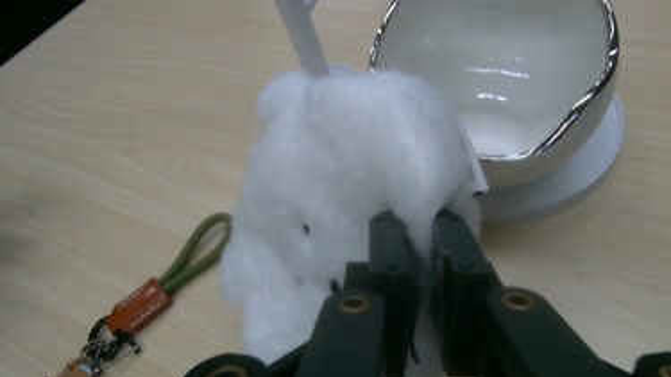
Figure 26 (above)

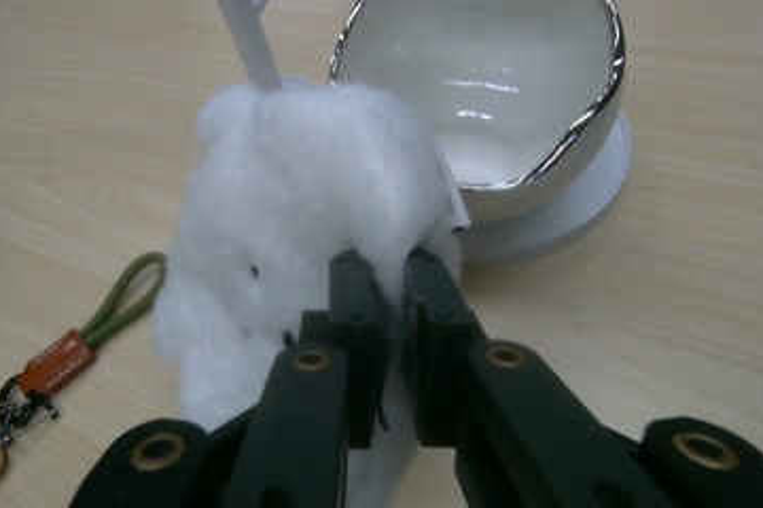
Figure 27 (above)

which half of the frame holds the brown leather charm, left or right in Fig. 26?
left

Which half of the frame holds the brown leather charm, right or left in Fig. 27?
left

